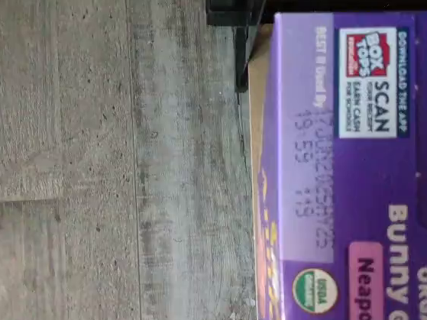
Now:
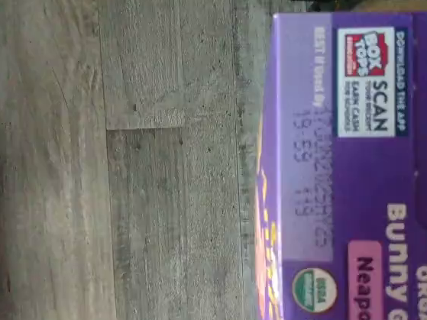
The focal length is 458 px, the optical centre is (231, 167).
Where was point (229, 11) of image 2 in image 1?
[127, 41]
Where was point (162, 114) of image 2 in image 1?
[32, 181]
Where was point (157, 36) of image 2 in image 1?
[27, 75]
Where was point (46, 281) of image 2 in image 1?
out of view
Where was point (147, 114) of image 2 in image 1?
[12, 182]
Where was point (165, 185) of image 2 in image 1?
[35, 281]
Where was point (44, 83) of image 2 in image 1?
out of view
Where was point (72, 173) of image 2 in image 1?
out of view
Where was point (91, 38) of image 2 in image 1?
out of view
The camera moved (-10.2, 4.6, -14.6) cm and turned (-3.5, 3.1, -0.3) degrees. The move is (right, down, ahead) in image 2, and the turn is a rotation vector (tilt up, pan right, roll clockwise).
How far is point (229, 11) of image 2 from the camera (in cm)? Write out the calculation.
In image 1: (127, 41)
Lens distortion: small
Corrected for the turn = (127, 41) rotated by (3.5, -3.1, 0.3) degrees = (99, 8)
Parallax in x = 99 - 229 = -130 px
Pixels from centre = 99 - 231 = -132 px
Depth = (focal length * move right - pixels from centre * move ahead) / parallax = (458 * (-10.2) - (-132) * (-14.6)) / (-130) = (-4671.6 - 1927.2) / (-130) = -6598.8 / (-130) = 50.8 cm
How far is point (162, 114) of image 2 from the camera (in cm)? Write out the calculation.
In image 1: (32, 181)
Lens distortion: small
Corrected for the turn = (32, 181) rotated by (3.5, -3.1, 0.3) degrees = (2, 152)
Parallax in x = 2 - 162 = -160 px
Pixels from centre = 2 - 231 = -229 px
Depth = (focal length * move right - pixels from centre * move ahead) / parallax = (458 * (-10.2) - (-229) * (-14.6)) / (-160) = (-4671.6 - 3343.4) / (-160) = -8015 / (-160) = 50.1 cm
